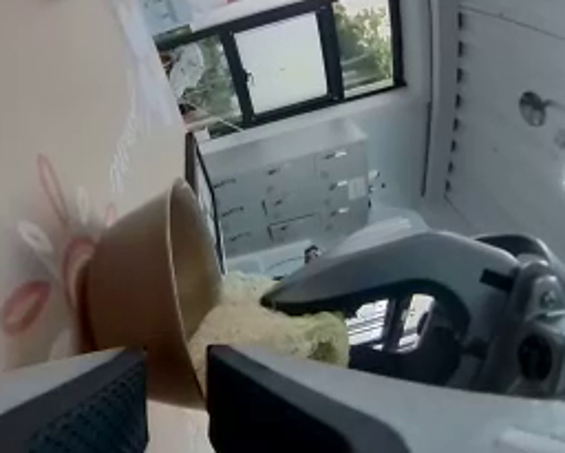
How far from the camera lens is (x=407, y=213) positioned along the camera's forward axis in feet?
12.929

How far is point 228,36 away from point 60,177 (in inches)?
112.65

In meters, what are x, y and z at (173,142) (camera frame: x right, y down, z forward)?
(-0.142, -0.112, 0.418)

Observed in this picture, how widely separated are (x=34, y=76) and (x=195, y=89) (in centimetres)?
292.3

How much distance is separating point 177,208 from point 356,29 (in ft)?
10.616

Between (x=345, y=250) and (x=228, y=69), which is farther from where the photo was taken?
(x=228, y=69)

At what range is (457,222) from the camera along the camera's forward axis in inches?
140.65

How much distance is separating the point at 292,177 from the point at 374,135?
3.483 ft

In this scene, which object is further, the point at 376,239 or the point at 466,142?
the point at 466,142

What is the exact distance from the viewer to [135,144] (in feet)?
0.835

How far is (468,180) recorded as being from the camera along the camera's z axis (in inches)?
130.10

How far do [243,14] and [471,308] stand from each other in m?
2.928

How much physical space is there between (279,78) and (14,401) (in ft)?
10.327

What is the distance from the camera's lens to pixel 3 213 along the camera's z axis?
8.6 cm

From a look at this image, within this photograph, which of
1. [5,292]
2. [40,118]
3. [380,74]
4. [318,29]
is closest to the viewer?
[5,292]

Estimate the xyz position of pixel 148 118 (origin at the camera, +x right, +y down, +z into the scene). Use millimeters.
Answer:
(-137, -114, 318)

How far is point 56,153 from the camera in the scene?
12.6 cm

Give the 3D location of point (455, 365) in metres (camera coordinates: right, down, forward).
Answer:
(0.083, 0.065, 0.155)

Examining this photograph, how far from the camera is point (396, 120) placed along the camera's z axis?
317.5cm

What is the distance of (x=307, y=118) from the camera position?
3.071 meters

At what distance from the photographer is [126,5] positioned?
325 millimetres

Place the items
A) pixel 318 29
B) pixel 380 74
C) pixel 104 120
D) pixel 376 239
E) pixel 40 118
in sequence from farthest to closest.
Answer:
1. pixel 380 74
2. pixel 318 29
3. pixel 104 120
4. pixel 376 239
5. pixel 40 118

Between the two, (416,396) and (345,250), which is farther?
(345,250)
